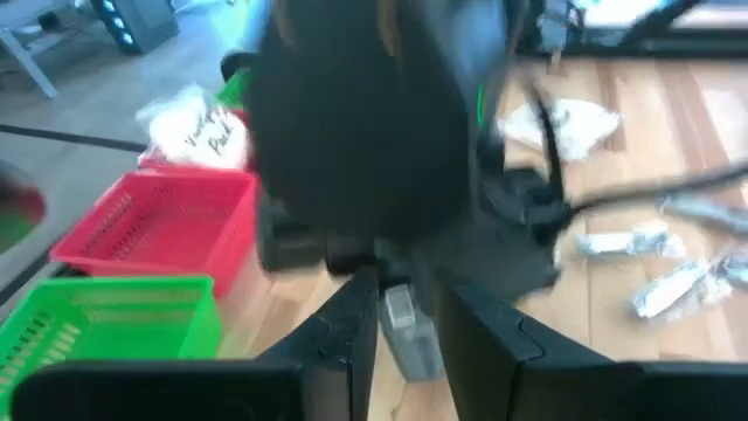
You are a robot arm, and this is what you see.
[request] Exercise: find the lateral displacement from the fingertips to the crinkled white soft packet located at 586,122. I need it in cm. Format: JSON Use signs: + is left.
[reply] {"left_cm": -22.0}
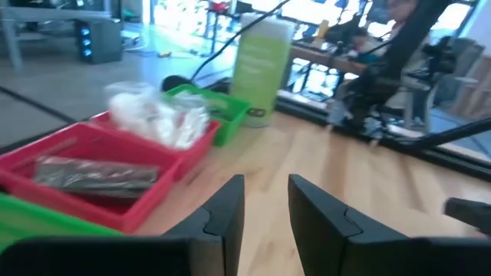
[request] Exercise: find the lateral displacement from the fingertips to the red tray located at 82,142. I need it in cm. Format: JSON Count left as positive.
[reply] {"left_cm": 22.6}
